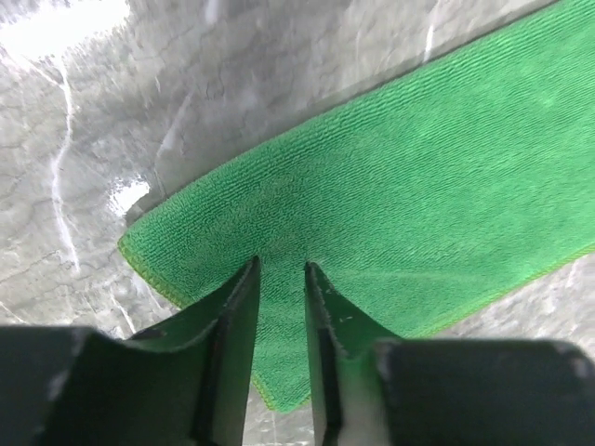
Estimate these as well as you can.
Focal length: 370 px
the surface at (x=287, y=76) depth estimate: 0.13 m
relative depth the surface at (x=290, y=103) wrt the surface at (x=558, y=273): -0.10 m
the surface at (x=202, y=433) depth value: 0.07 m
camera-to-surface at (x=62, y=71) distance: 0.11 m
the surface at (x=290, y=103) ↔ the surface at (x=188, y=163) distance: 0.04 m
